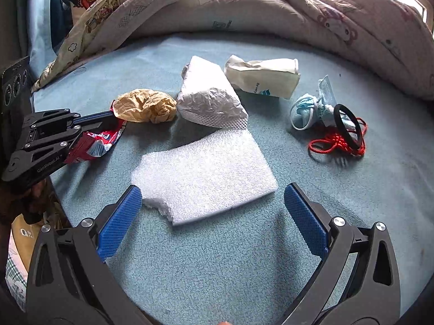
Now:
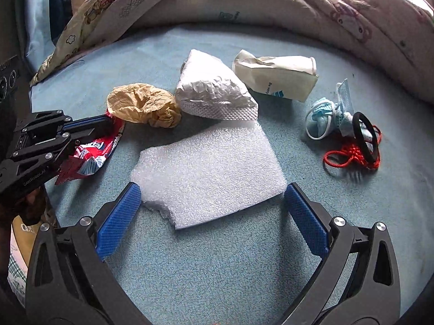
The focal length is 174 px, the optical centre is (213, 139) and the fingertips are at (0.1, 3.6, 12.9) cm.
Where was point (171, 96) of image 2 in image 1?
[168, 96]
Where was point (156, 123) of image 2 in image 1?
[156, 119]
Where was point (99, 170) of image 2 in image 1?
[105, 156]
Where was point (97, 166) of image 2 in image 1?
[104, 150]
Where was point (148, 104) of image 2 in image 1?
[147, 102]
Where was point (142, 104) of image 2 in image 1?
[142, 105]
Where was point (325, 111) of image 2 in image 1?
[307, 105]
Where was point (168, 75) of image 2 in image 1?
[167, 80]
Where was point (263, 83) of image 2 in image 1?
[251, 83]
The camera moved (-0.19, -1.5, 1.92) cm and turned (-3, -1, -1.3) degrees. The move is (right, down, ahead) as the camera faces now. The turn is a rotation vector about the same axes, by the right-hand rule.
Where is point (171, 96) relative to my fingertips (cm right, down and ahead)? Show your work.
In image 1: (168, 96)
Lens distortion: small
With the camera's turn undone = (168, 96) rotated by (3, 1, 1.3) degrees = (172, 85)
Shift in y = 85 - 96 = -11 px
Pixels from centre = 85 - 139 = -54 px
Depth = (focal length × move down - pixels from centre × move ahead) / shift = (174 × (-1.5) - (-54) × 1.92) / (-11) = (-261 - (-103.68)) / (-11) = -157.32 / (-11) = 14.3 cm
Right of the camera ≈ -3.6 cm
Down from the camera ≈ -3.6 cm
Offset = (right, down, depth) - fingertips = (-3.6, -3.6, 14.3) - (0.1, 3.6, 12.9) = (-3.7, -7.2, 1.4) cm
If I closed now, would that point be between the fingertips? no
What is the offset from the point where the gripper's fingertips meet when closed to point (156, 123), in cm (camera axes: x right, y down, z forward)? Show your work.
In image 1: (156, 119)
Lens distortion: small
With the camera's turn undone = (156, 119) rotated by (3, 1, 1.3) degrees = (159, 109)
Shift in y = 109 - 123 = -14 px
Pixels from centre = 109 - 139 = -30 px
Depth = (focal length × move down - pixels from centre × move ahead) / shift = (174 × (-1.5) - (-30) × 1.92) / (-14) = (-261 - (-57.6)) / (-14) = -203.4 / (-14) = 14.5 cm
Right of the camera ≈ -4.9 cm
Down from the camera ≈ -1.3 cm
Offset = (right, down, depth) - fingertips = (-4.9, -1.3, 14.5) - (0.1, 3.6, 12.9) = (-5.0, -4.9, 1.6) cm
If I closed now, would that point be between the fingertips? no
